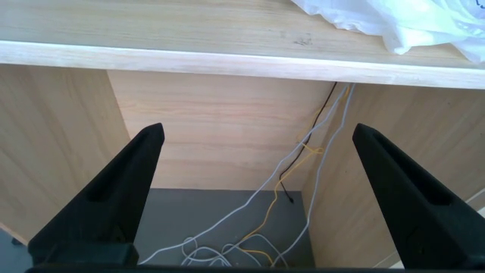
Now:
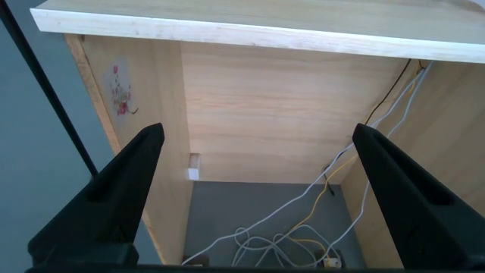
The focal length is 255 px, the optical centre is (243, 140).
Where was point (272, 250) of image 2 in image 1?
[219, 261]
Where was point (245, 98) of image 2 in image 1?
[180, 104]
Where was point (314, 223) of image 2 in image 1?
[267, 232]
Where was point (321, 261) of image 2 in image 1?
out of view
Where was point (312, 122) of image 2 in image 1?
[256, 128]
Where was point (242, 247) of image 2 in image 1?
[188, 258]
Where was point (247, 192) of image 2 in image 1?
[201, 200]
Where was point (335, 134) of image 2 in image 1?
[283, 140]
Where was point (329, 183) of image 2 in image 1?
[288, 191]
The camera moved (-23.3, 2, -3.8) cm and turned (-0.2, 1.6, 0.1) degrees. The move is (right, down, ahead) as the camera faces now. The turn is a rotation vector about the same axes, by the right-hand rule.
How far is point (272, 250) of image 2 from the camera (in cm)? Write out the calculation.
In image 1: (219, 261)
Lens distortion: small
Corrected for the turn = (219, 261) rotated by (0.2, -1.6, -0.1) degrees = (212, 260)
Parallax in x = 212 - 272 = -60 px
Pixels from centre = 212 - 243 = -31 px
Depth = (focal length * move right - pixels from centre * move ahead) / parallax = (255 * (-23.3) - (-31) * (-3.8)) / (-60) = (-5941.5 - 117.8) / (-60) = -6059.3 / (-60) = 101.0 cm
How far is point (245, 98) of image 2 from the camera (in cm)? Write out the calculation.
In image 1: (180, 104)
Lens distortion: small
Corrected for the turn = (180, 104) rotated by (0.2, -1.6, -0.1) degrees = (172, 103)
Parallax in x = 172 - 245 = -73 px
Pixels from centre = 172 - 243 = -71 px
Depth = (focal length * move right - pixels from centre * move ahead) / parallax = (255 * (-23.3) - (-71) * (-3.8)) / (-73) = (-5941.5 - 269.8) / (-73) = -6211.3 / (-73) = 85.1 cm
